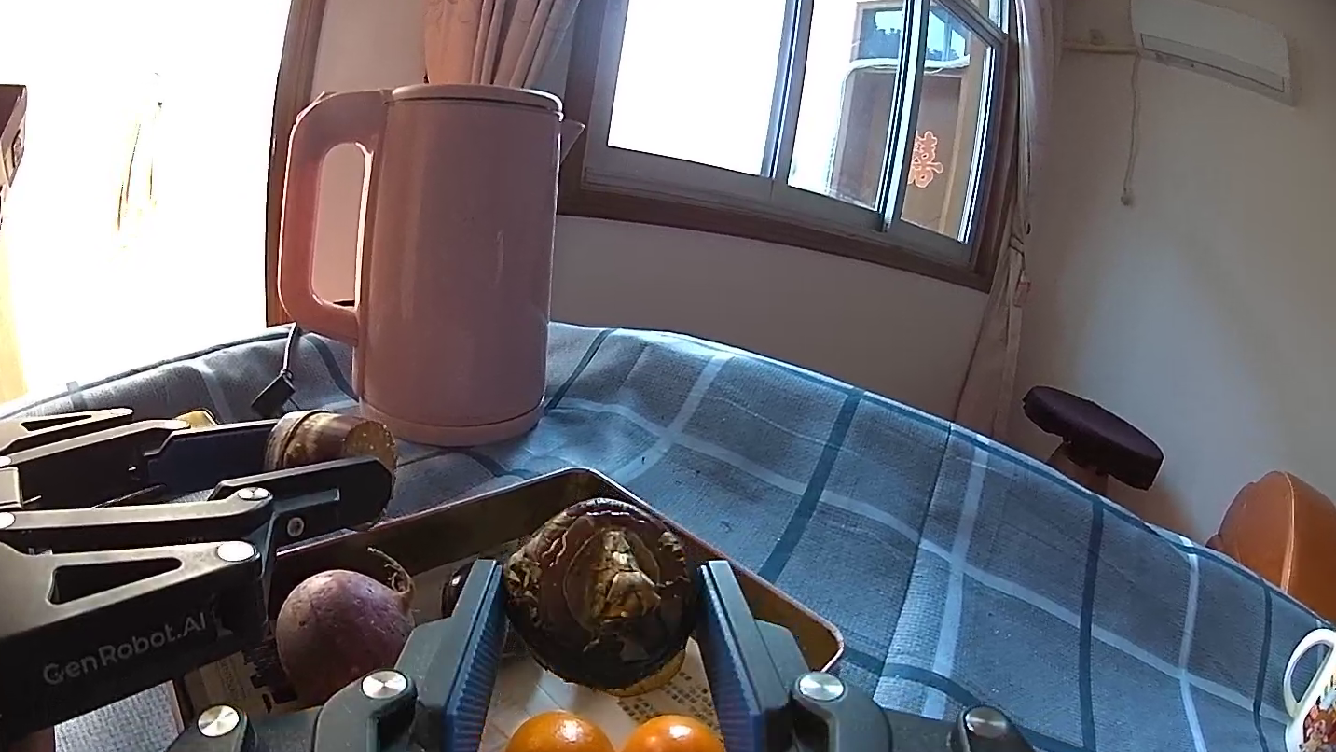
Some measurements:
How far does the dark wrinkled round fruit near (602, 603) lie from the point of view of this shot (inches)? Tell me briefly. In this image, the depth of the dark wrinkled round fruit near (602, 603) is roughly 4.0in.
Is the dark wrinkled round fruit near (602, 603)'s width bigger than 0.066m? no
